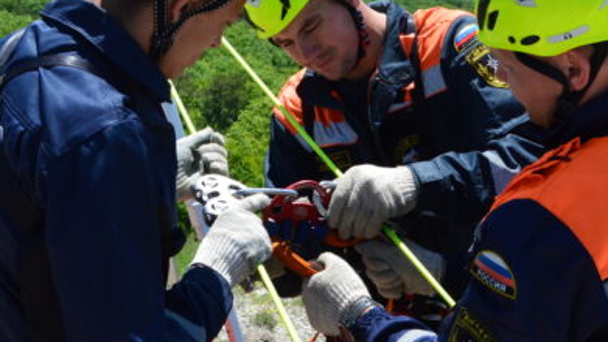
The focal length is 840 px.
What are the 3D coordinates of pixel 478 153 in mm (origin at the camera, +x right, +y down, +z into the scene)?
(869, -92, 4188)

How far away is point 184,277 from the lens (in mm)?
2904

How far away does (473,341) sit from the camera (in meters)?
2.80

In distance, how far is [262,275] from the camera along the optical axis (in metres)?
4.00

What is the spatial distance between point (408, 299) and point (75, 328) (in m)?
2.90

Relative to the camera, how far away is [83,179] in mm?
2224

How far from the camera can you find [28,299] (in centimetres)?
241

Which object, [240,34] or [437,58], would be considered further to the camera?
[240,34]

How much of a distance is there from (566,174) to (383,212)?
159cm

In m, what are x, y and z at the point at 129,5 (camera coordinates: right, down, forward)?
(-0.55, -0.52, 2.59)

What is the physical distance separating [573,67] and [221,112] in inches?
1805

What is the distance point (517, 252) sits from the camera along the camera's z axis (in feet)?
8.51

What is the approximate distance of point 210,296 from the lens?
2.81 metres

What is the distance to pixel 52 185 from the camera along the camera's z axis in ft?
7.34

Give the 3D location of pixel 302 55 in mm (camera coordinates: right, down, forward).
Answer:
(-9, -666, 4761)

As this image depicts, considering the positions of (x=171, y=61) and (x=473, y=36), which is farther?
(x=473, y=36)

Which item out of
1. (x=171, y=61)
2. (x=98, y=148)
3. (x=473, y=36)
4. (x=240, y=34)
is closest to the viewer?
(x=98, y=148)

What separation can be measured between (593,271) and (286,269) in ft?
6.49

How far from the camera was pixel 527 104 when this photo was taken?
3.14m

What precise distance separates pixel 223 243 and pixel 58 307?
831 millimetres

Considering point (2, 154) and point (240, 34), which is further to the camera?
point (240, 34)

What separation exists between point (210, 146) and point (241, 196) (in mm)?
445

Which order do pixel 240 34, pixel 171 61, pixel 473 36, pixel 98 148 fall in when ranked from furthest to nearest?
pixel 240 34 → pixel 473 36 → pixel 171 61 → pixel 98 148
